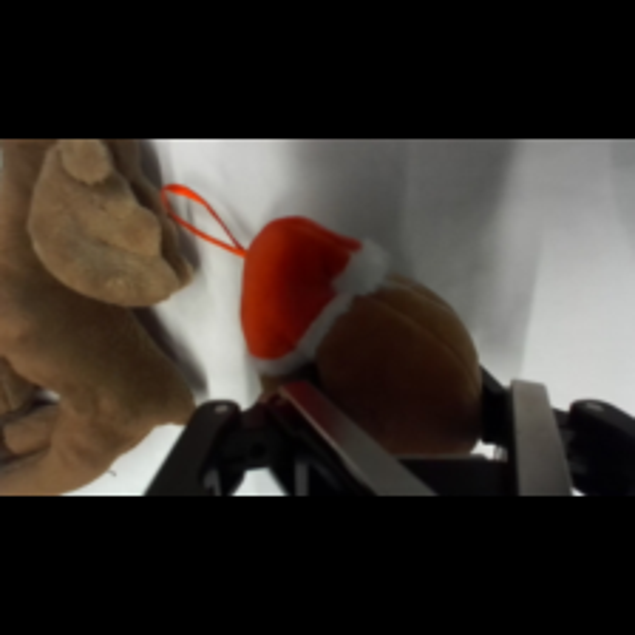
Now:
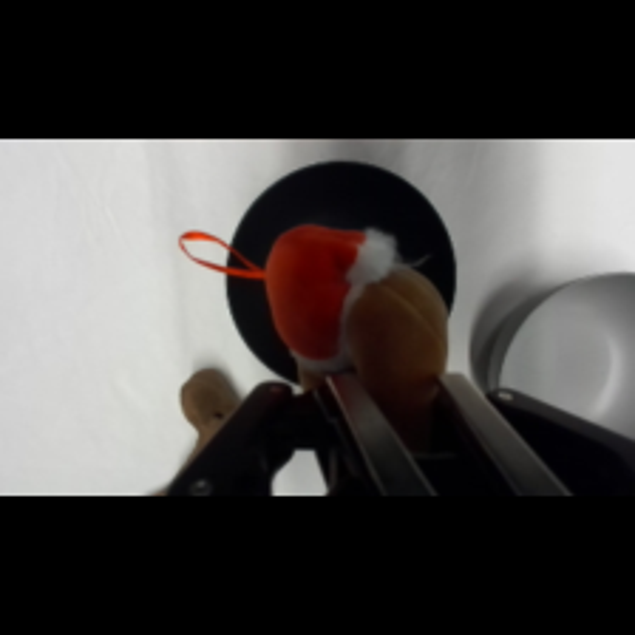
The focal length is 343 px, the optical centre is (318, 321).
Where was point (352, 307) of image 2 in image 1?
moved
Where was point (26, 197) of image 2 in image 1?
out of view
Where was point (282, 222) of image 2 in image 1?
out of view
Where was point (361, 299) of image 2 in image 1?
moved
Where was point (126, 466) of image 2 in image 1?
out of view
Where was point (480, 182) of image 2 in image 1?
out of view
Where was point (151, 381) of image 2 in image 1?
out of view
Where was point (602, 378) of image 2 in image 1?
out of view
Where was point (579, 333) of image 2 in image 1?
out of view
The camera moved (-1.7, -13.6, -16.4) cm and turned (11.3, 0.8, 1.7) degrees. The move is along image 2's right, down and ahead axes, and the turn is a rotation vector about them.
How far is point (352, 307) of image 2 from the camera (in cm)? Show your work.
Match in image 1: it moved, so can't triangulate
Depth by eye ≈ 12.3 cm
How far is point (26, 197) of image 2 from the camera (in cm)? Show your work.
Match in image 1: out of view, so can't triangulate
Depth by eye ≈ 32.0 cm
